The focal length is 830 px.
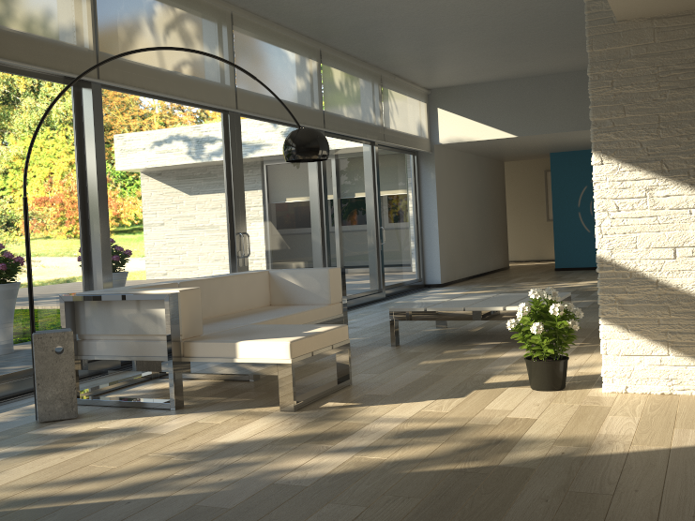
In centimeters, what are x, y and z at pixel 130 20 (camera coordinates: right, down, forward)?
(-162, -180, 617)

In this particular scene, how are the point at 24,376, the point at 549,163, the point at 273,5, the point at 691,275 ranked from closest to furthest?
the point at 691,275 < the point at 24,376 < the point at 273,5 < the point at 549,163

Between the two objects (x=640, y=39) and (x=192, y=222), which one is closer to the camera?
(x=640, y=39)

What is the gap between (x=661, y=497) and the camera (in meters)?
2.77

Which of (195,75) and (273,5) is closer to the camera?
(195,75)

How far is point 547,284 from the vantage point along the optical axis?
1237cm

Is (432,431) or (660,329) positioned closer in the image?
(432,431)

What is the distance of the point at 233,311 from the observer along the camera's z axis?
6134 mm

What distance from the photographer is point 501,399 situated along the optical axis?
4.42 meters

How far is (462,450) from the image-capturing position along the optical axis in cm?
346

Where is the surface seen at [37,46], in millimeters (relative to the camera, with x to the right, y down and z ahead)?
(-1990, -1378, 5293)

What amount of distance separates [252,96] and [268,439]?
15.4ft

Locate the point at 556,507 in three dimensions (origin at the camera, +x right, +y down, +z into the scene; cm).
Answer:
(68, 80, 272)

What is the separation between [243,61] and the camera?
767cm

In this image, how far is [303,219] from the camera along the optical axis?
29.1 ft

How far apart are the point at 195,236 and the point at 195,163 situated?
24.5 inches

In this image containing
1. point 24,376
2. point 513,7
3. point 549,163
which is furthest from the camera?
point 549,163

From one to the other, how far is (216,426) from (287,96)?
5.02m

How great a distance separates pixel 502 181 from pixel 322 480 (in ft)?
47.0

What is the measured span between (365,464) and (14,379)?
9.45ft

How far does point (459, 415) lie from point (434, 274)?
8829mm

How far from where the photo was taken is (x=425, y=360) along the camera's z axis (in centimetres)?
586

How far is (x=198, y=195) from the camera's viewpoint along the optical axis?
7.04 m
